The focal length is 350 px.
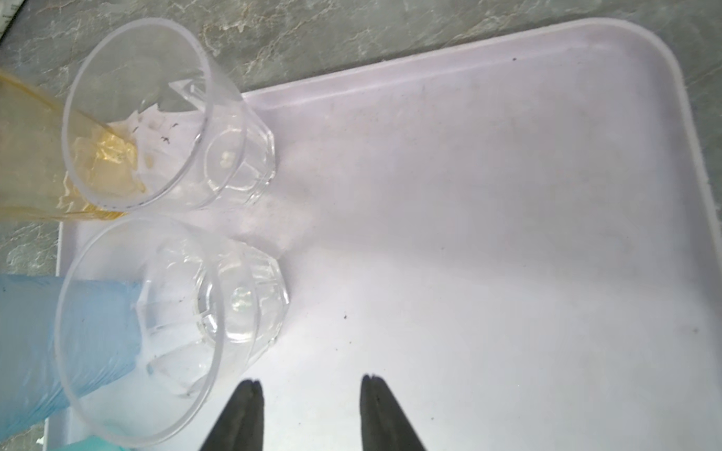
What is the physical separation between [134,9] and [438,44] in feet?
0.818

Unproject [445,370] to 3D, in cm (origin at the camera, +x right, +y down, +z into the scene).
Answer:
(4.1, 6.9, 19.8)

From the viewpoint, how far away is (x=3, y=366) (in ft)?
0.440

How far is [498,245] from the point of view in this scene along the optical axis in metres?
0.197

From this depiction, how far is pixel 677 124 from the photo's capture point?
0.181 meters

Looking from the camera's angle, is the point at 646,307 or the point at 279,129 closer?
the point at 646,307

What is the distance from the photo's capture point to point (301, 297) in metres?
0.213

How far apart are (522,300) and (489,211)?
0.044 m

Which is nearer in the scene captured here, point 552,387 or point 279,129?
point 552,387

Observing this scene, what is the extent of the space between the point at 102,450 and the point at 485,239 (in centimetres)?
26.1

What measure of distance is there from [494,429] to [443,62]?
0.181 m

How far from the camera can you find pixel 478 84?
0.205 metres

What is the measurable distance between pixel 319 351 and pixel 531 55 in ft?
0.636

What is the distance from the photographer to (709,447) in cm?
17.9

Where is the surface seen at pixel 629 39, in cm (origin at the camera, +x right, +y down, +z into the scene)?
(12.9, -8.6, 18.8)

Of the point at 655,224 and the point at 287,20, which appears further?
the point at 287,20

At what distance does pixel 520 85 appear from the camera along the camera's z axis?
20.1 cm

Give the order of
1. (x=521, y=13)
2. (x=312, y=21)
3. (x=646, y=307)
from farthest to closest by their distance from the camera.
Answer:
1. (x=312, y=21)
2. (x=521, y=13)
3. (x=646, y=307)

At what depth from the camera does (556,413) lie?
18.8 centimetres

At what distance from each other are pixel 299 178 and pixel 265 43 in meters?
0.098

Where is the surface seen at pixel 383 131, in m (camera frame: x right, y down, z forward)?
(0.012, -0.053, 0.212)

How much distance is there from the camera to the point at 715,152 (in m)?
0.188

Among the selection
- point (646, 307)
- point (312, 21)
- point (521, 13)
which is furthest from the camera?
point (312, 21)
